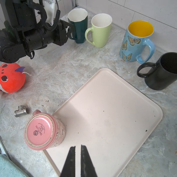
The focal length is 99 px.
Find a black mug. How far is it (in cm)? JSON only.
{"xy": [163, 74], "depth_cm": 30.8}
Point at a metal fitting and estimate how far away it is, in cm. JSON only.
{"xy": [21, 111], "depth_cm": 37.9}
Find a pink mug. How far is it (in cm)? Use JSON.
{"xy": [42, 131], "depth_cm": 25.0}
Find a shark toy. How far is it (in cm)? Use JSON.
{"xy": [7, 78], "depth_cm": 36.9}
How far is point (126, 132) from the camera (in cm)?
32.8
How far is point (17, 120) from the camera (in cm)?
39.3
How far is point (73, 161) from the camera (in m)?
0.074
